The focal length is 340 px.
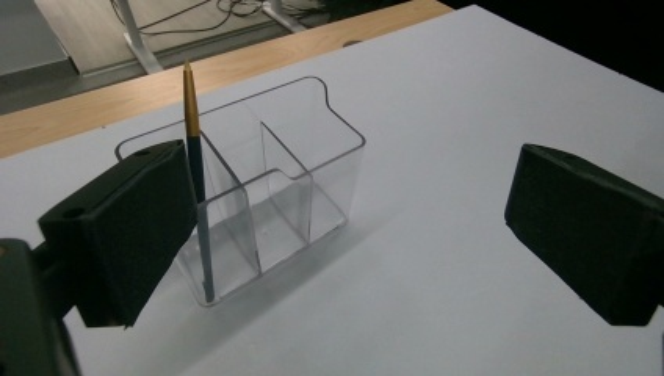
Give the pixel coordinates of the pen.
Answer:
[194, 157]

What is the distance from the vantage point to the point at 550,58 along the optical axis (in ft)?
1.597

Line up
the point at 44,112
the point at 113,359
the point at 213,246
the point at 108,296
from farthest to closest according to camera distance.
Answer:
the point at 44,112
the point at 113,359
the point at 213,246
the point at 108,296

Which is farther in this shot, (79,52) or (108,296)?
(79,52)

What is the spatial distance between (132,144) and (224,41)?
1.752 meters

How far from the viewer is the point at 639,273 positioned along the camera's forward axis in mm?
62

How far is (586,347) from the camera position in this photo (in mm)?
225

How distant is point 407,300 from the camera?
9.34 inches

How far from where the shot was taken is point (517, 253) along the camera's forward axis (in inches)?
10.60

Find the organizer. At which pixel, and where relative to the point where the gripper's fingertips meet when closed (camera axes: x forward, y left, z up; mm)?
(313,180), offset (89, 15, 0)

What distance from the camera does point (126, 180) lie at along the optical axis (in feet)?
0.218

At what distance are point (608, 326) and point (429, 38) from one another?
0.412 meters

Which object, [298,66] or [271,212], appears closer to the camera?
[271,212]

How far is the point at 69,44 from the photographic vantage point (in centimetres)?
157.4

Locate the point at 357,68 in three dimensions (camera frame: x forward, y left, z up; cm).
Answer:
(42.7, -3.2, 15.1)

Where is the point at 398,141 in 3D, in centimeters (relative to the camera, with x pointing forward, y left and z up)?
(34.4, -6.7, 4.7)

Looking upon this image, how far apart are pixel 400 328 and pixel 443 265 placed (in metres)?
0.061

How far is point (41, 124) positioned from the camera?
350mm

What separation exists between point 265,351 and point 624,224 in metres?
0.198
